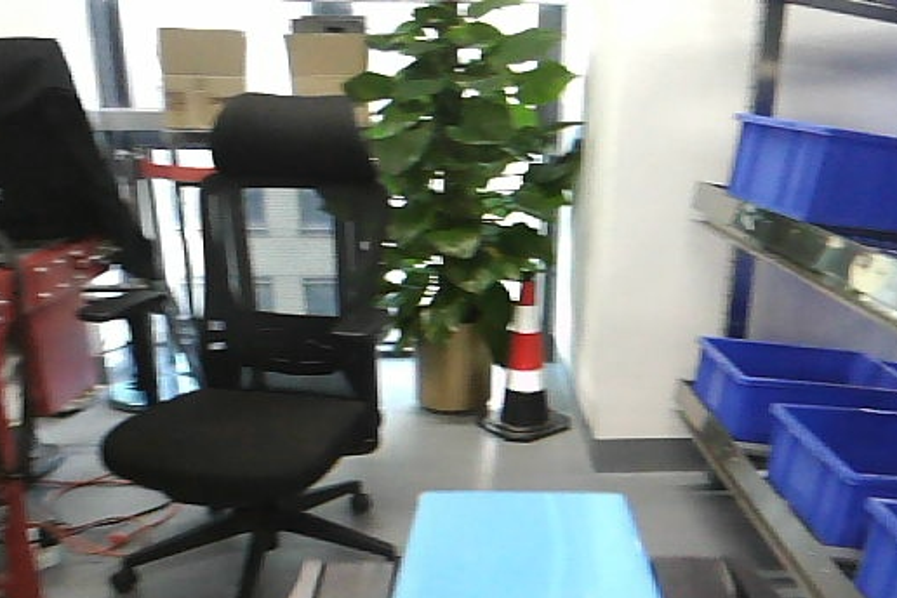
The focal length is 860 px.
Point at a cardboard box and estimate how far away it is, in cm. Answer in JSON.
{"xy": [200, 59], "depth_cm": 253.3}
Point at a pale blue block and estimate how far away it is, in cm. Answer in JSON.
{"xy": [503, 569], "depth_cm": 9.8}
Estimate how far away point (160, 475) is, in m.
1.69
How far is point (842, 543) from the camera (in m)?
1.52
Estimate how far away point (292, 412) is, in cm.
191.6
